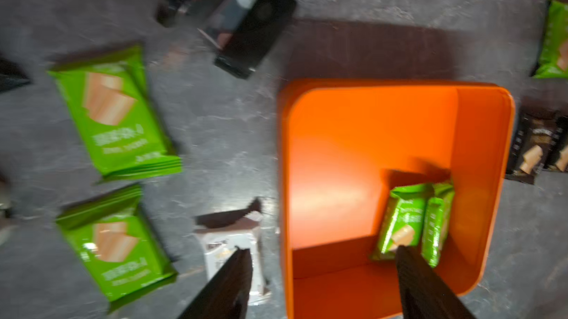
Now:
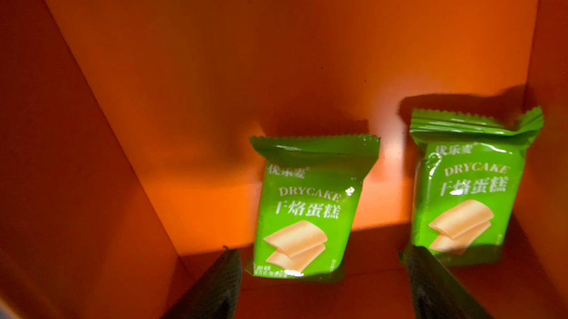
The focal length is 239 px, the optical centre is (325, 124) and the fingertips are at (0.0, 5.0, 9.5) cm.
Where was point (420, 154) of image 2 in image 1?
[394, 201]
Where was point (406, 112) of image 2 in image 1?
[390, 181]
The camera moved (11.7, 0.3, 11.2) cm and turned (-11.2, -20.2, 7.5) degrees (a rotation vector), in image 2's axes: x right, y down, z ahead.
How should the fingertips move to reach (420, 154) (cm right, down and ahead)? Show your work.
In image 1: (394, 201)
Lens distortion: small
Without the rotation = (394, 201) rotated by (11.2, 20.2, -7.5) degrees = (503, 144)
Disparity in x = 503 − 420 = 83 px
Pixels from centre = 503 − 325 = 178 px
Depth = (focal length × move right − pixels from centre × move ahead) ÷ disparity = (239 × 11.7 − 178 × 11.2) ÷ 83 = (2796.3 − 1993.6) ÷ 83 = 802.7 ÷ 83 = 9.7 cm
Right of the camera = (x − centre x) × depth ÷ focal length = (420 − 325) × 9.7 ÷ 239 = 3.9 cm
Down from the camera = (y − centre y) × depth ÷ focal length = (154 − 124) × 9.7 ÷ 239 = 1.2 cm
From the fingertips = (right, down, depth) − fingertips = (3.9, 1.2, 9.7) − (0.0, 5.0, 9.5) = (3.9, -3.8, 0.2) cm
Would the fingertips close on that exact spot? no
